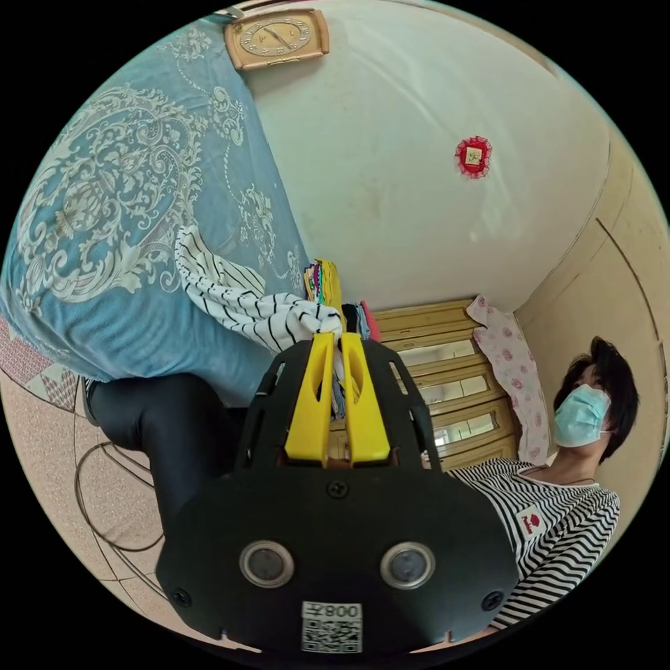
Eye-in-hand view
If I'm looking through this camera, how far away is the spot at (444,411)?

Approximately 2029 mm.

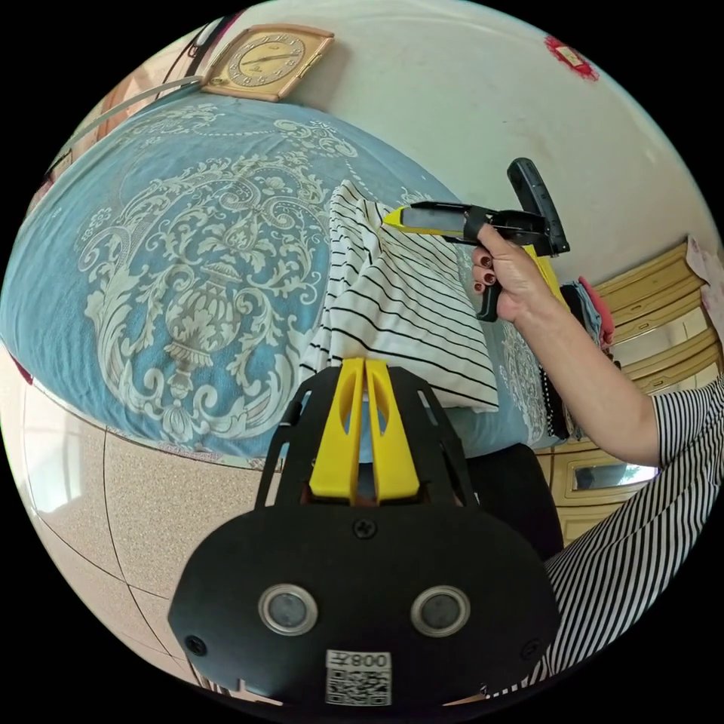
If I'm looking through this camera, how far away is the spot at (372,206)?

Approximately 411 mm.

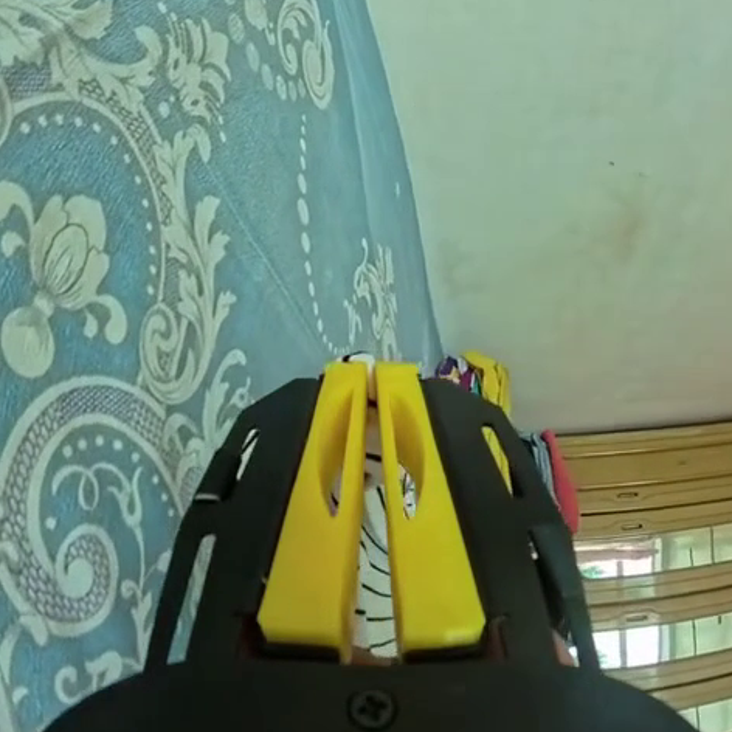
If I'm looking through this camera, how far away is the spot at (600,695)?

Approximately 44 mm.

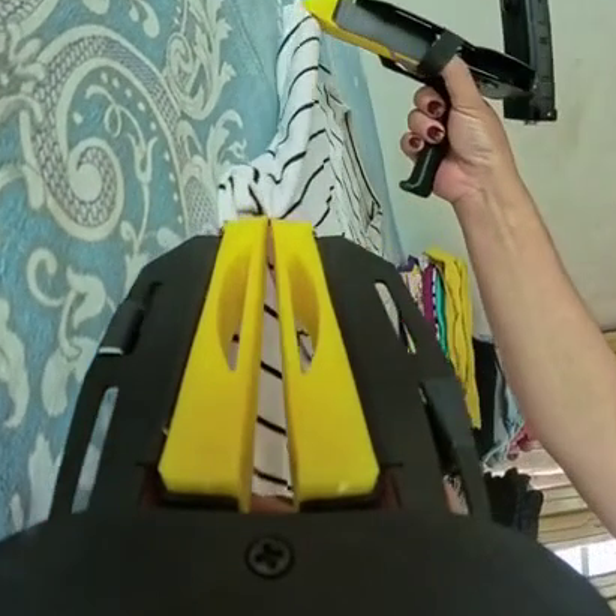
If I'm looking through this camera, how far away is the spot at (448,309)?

Approximately 1296 mm.

